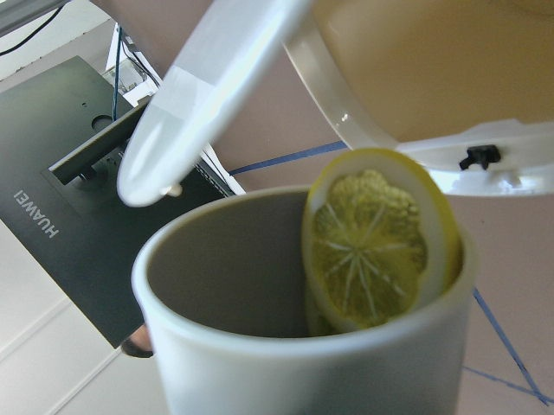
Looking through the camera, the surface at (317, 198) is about 128 millimetres away.
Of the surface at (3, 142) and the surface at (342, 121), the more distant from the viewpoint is the surface at (3, 142).
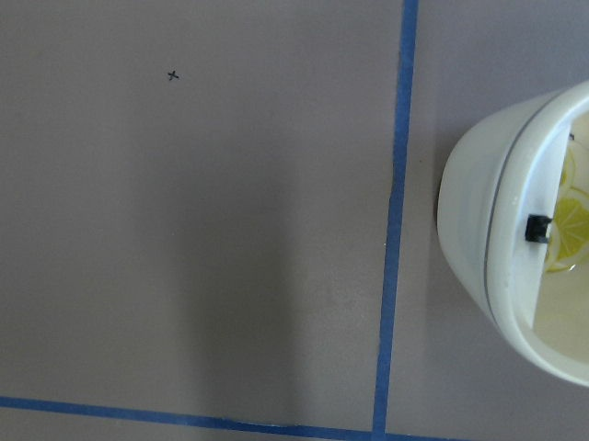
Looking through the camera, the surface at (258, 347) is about 340 millimetres away.
